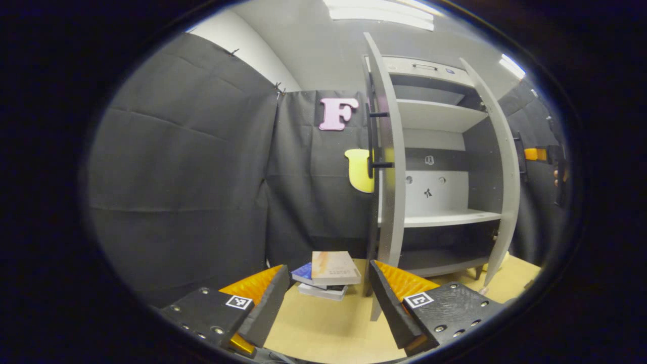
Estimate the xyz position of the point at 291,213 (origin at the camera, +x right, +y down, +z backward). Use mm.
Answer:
(-193, 194, -948)

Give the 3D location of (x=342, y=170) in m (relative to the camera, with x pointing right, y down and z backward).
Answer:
(0.105, -0.097, -0.903)

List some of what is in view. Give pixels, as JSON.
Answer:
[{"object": "grey cabinet", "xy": [445, 218]}]

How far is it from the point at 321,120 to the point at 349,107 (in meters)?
0.208

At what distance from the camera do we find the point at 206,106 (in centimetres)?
53.1

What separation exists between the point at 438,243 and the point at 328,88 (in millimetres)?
3166

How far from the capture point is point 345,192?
35.03 inches

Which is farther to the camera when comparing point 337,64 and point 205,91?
point 337,64

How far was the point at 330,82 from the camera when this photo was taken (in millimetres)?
2386

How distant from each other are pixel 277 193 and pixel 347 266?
631 mm

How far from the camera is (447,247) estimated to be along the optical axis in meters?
0.534

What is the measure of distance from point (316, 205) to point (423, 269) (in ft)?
2.211

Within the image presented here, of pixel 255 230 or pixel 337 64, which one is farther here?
pixel 337 64

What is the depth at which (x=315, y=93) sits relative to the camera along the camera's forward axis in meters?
1.033

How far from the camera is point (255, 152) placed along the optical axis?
0.882 m

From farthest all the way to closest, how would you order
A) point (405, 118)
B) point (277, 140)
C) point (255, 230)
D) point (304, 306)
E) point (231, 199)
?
point (277, 140) > point (255, 230) > point (231, 199) > point (405, 118) > point (304, 306)

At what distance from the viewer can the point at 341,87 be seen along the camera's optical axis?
8.242 ft

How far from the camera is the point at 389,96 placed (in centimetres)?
20.6
